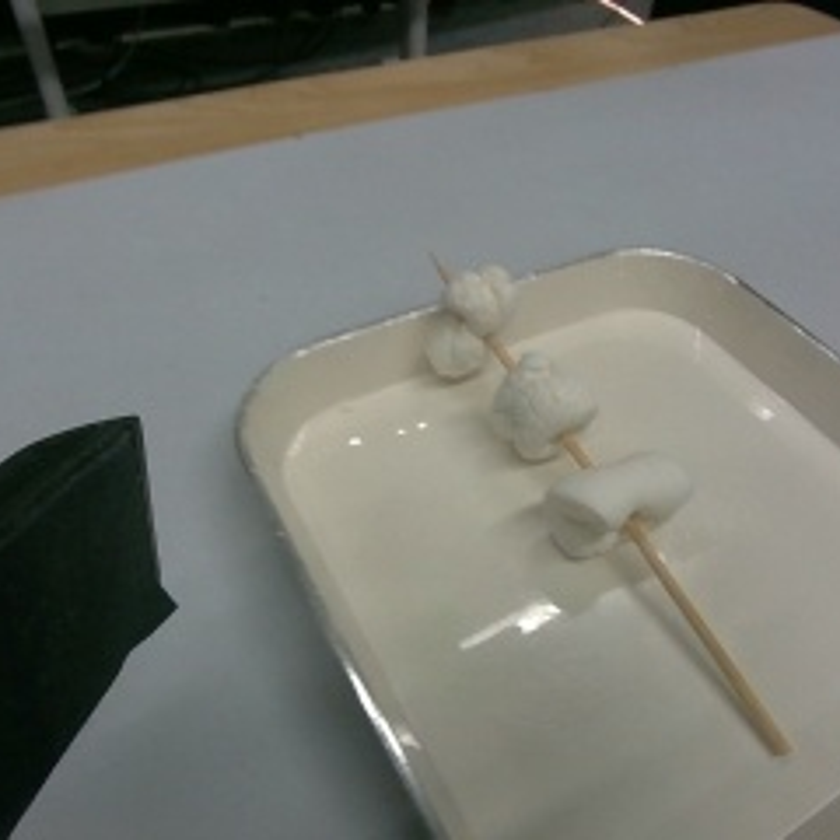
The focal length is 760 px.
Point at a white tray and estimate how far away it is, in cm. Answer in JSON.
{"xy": [568, 733], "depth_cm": 14.7}
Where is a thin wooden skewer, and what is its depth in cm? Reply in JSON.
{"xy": [635, 530], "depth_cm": 17.5}
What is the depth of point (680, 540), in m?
0.179
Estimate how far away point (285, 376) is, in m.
0.188
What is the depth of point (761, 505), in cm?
18.7
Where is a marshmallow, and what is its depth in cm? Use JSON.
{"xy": [540, 400], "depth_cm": 18.3}
